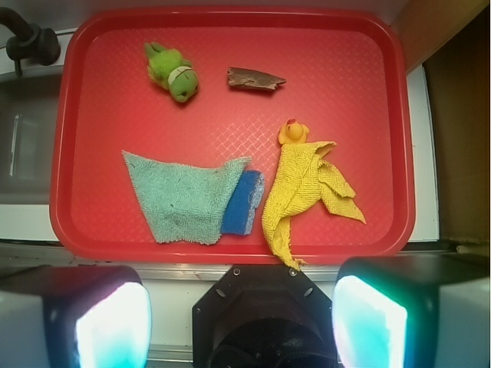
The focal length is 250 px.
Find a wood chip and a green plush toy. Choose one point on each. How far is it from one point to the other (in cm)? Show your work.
Wood chip: pixel (255, 79), depth ≈ 28.3 cm
Green plush toy: pixel (173, 70), depth ≈ 27.1 cm
Gap in the image plane ≈ 8.9 cm
Depth gap = 28.3 - 27.1 = 1.2 cm
Straight-line distance = √(gap in the image plane² + depth gap²) = √(8.9² + 1.2²) = 9.0 cm
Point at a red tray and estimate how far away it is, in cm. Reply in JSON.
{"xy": [344, 92], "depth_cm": 29.5}
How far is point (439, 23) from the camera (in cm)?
22.6
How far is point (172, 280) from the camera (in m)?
0.283
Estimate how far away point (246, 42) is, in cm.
30.4
